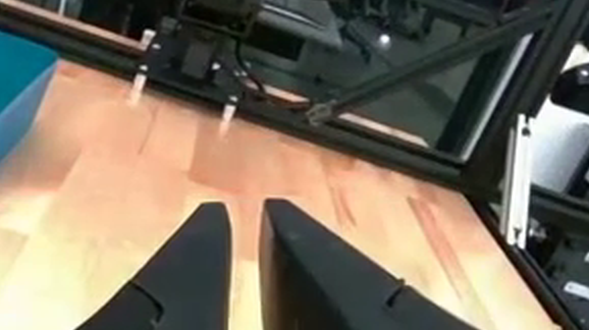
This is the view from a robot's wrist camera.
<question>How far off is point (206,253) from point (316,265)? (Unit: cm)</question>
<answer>About 1.4 centimetres.</answer>
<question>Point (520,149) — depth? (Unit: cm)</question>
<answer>Estimated at 77.2 centimetres.</answer>
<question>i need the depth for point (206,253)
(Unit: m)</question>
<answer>I'd estimate 0.084 metres.</answer>
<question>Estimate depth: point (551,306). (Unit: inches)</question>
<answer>Approximately 25.5 inches.</answer>
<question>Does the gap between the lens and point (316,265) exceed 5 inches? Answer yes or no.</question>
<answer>No</answer>
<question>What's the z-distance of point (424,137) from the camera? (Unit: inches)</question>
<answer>36.1 inches.</answer>
